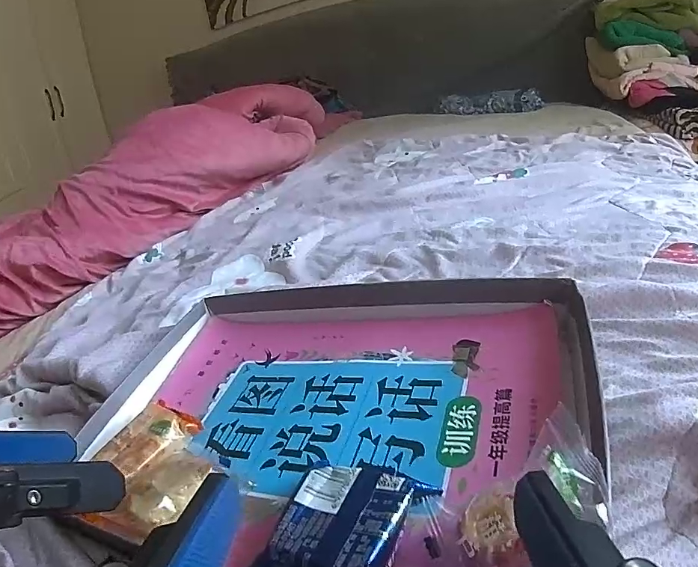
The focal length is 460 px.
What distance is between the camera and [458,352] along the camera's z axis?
28.3cm

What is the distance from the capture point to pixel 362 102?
199.5cm

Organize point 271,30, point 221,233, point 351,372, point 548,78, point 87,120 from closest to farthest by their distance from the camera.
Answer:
point 351,372, point 221,233, point 548,78, point 271,30, point 87,120

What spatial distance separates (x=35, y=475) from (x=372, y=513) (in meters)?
0.13

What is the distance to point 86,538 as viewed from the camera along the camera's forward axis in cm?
19.8

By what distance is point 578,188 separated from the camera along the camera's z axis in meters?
0.59

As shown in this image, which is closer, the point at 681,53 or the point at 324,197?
the point at 324,197

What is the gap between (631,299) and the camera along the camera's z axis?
0.28 meters

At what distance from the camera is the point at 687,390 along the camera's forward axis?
0.19 m

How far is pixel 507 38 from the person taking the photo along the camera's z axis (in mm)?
1700

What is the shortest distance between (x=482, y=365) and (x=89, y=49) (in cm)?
327.9

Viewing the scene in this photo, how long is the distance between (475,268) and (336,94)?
1.71 m

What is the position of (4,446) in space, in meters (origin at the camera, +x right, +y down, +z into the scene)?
(-0.173, 0.071, 0.170)

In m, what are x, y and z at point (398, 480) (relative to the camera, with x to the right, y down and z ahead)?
(0.020, 0.081, 0.176)

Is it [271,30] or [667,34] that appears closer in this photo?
[667,34]

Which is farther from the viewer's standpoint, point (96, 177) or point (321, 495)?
point (96, 177)

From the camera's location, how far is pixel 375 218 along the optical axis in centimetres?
58.7

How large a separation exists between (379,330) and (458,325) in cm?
5.7

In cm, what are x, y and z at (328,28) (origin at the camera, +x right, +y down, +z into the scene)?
(-11.3, -123.5, 196.3)

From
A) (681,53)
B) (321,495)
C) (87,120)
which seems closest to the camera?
(321,495)

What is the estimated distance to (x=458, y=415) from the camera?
0.23m

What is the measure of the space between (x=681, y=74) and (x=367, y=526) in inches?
67.58

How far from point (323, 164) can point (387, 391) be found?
76.6 cm
